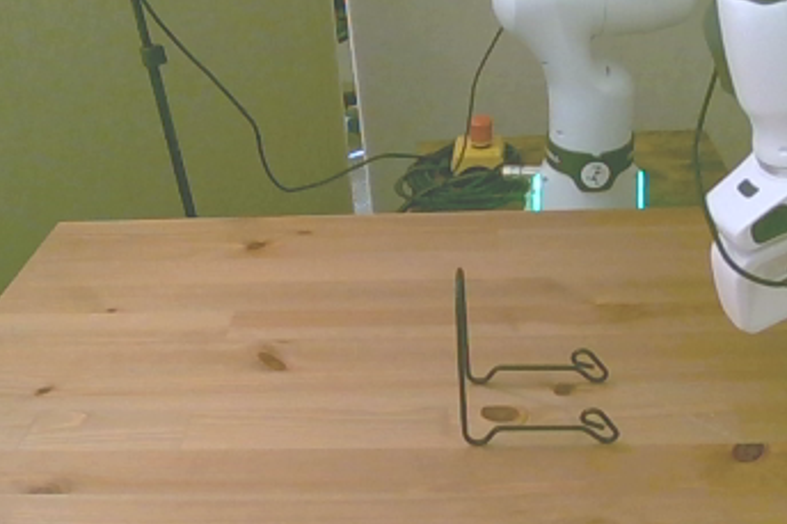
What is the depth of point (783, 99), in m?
0.568
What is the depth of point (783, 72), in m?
0.557
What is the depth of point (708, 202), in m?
0.659
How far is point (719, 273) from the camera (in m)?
0.657
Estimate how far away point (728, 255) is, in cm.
64.2
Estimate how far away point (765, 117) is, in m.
0.586
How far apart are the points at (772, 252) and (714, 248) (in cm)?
4.5
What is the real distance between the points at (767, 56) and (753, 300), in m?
0.186
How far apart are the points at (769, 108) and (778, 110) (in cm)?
0.6
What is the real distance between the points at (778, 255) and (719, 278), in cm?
4.5
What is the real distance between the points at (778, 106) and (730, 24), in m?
0.061
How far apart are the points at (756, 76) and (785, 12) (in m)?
0.044
